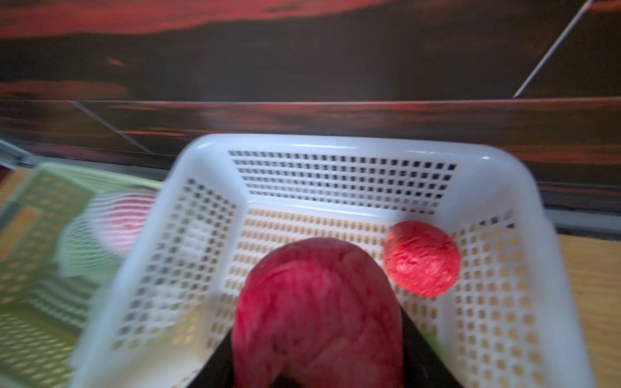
Query: is the apple at pixel (319, 302) closer than 0.04 meters to the camera
Write 1 for yes and 0 for no.
Result: 0
Query: From where this photo was taken, how far away is point (250, 148) in meters?
Result: Around 0.247 meters.
Query: How far back from the lens is point (145, 62) in meters?
Result: Around 0.184 meters.
Query: quick q: point (375, 323) under 0.14 meters from the cam? Write 1 for yes and 0 for no.
Result: 1
Query: Estimate the distance between the camera and point (286, 241). Report lengths in meters.
Result: Around 0.295 meters.
Query: If you measured straight from the apple at pixel (319, 302) to point (292, 227) with a ruler, what would you get in meters?
Result: Around 0.242 meters.
